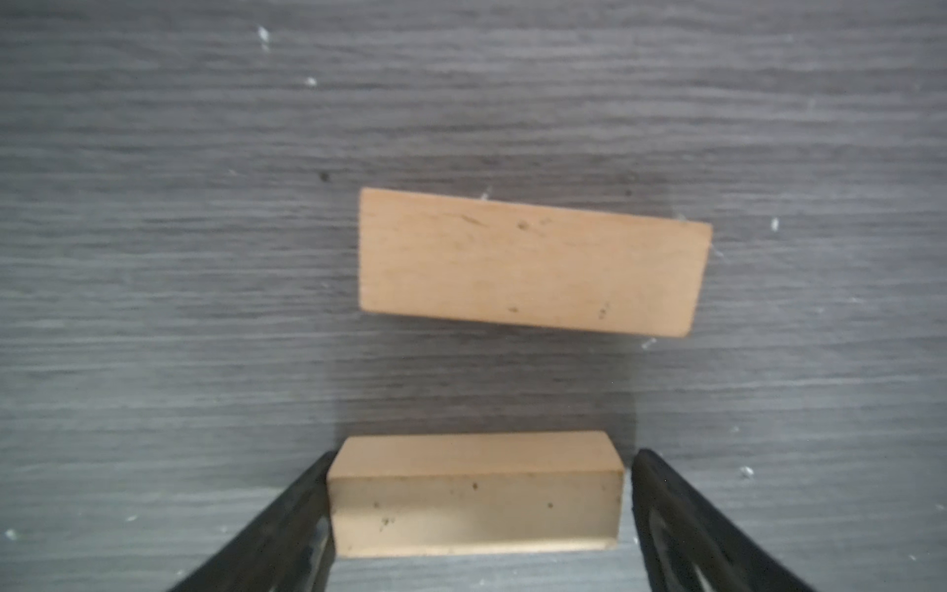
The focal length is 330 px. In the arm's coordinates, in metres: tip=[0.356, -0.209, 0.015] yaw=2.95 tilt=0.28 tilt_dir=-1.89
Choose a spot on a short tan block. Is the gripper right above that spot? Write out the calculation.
Short tan block: at (474, 492)
Going straight down, the gripper lands at: (480, 476)
Offset right in the picture: about -0.002 m
Offset up in the picture: about 0.006 m, after correcting for the viewing angle (in raw pixels, the point is below the landing spot)
Picture right, in the arm's axes = (cos(yaw), sin(yaw)) = (cos(2.95), sin(2.95)) = (-0.982, 0.190)
Picture up, in the arm's axes = (-sin(yaw), cos(yaw)) = (-0.190, -0.982)
Move = offset right * picture right + offset up * picture up = -0.002 * (-0.982, 0.190) + 0.006 * (-0.190, -0.982) = (0.001, -0.006) m
Goal = tip + move = (0.356, -0.209) + (0.001, -0.006) = (0.357, -0.215) m
Length of the move = sqrt(0.001^2 + (-0.006)^2) = 0.006 m
Lined up (within 0.02 m)? 0.006 < 0.02, so yes
